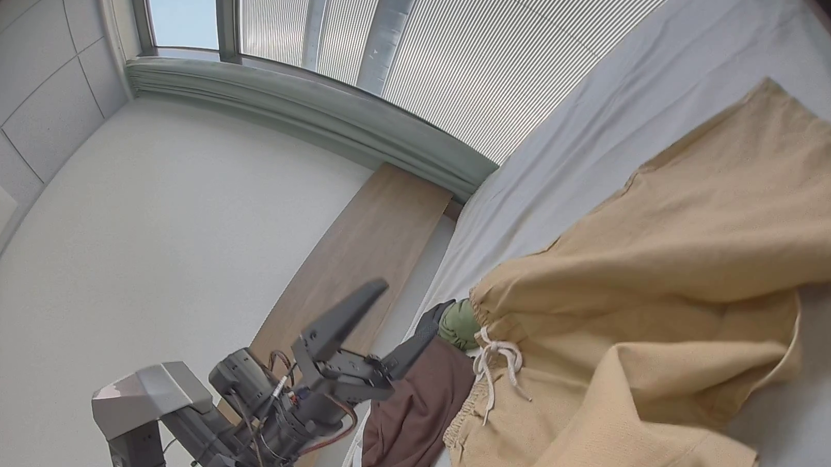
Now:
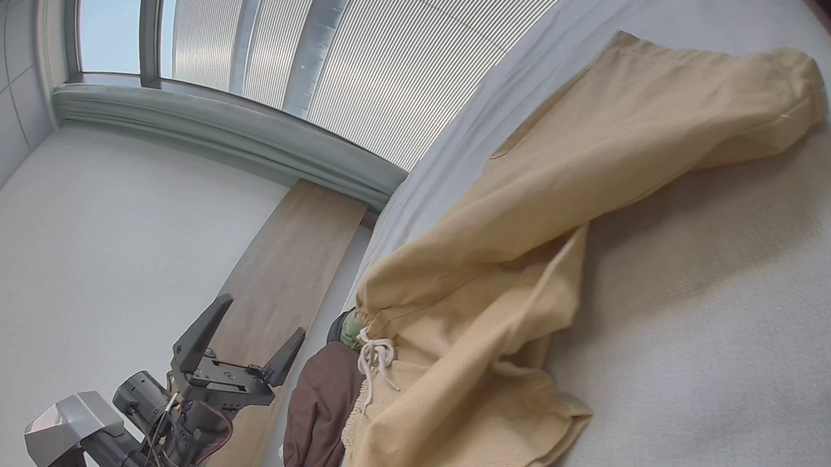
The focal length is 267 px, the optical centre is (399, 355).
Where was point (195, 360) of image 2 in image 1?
[332, 350]
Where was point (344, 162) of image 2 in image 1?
[432, 148]
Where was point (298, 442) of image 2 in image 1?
[384, 432]
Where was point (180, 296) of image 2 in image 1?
[259, 270]
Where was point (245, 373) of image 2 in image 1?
[364, 363]
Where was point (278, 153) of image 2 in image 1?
[364, 135]
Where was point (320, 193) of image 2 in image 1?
[405, 178]
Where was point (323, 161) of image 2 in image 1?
[411, 145]
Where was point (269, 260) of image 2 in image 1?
[351, 242]
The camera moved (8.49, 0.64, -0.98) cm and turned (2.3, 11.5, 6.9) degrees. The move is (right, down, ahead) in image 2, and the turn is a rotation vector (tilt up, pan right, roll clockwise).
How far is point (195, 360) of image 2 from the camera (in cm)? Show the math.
In image 1: (332, 350)
Lens distortion: too large to triangulate
Depth ≈ 19.0 cm
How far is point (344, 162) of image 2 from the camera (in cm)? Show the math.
In image 1: (432, 148)
Lens distortion: too large to triangulate
Depth ≈ 105.4 cm
